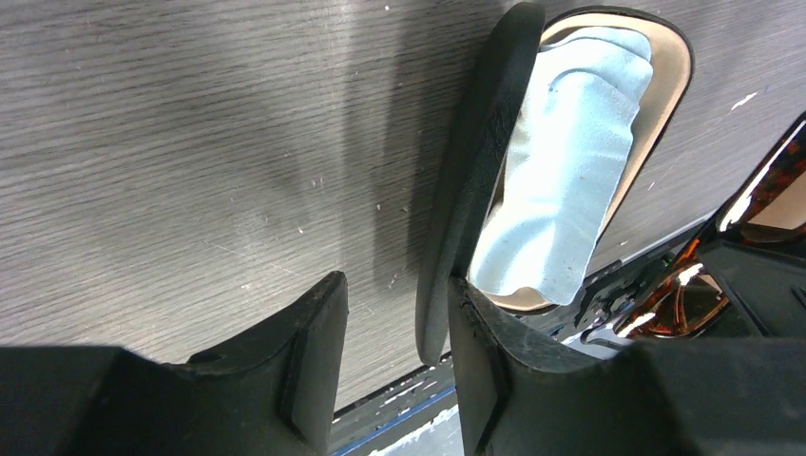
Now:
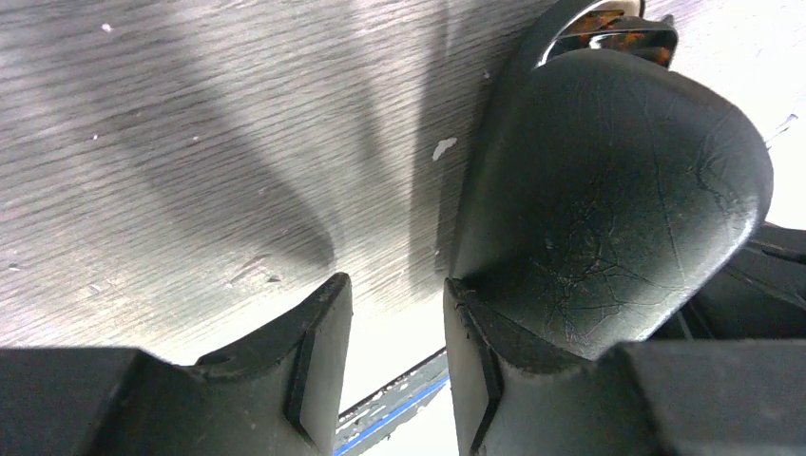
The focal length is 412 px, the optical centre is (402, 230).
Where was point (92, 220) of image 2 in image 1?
[332, 130]
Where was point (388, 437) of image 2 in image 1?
[430, 423]
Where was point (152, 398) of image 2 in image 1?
on the gripper
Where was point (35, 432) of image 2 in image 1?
on the gripper
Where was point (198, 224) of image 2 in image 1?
[380, 148]
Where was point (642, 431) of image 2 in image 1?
on the gripper
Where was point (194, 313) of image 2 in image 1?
[352, 225]
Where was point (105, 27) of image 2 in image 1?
[386, 7]
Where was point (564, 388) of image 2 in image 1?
on the gripper
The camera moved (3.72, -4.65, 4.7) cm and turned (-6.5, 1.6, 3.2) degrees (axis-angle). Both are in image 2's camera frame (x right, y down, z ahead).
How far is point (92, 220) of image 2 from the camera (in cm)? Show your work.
Same point in image 1: (332, 130)
Lens distortion: small
Without the rotation = (332, 130) rotated by (6.5, -1.6, -3.2) degrees = (310, 83)
Parallax in x = 310 − 92 = 218 px
Pixels from centre = 310 − 402 = -92 px
Depth = (focal length × move right − pixels from centre × move ahead) / parallax = (412 × 3.72 − (-92) × 4.7) / 218 = (1532.64 − (-432.4)) / 218 = 1965.04 / 218 = 9.0 cm
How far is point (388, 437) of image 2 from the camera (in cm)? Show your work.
Same point in image 1: (430, 423)
Lens distortion: small
Without the rotation = (430, 423) rotated by (6.5, -1.6, -3.2) degrees = (426, 367)
Parallax in y = 367 − 437 = -70 px
Pixels from centre = 367 − 230 = 137 px
Depth = (focal length × move down − pixels from centre × move ahead) / parallax = (412 × (-4.65) − 137 × 4.7) / (-70) = (-1915.8 − 643.9) / (-70) = -2559.7 / (-70) = 36.6 cm
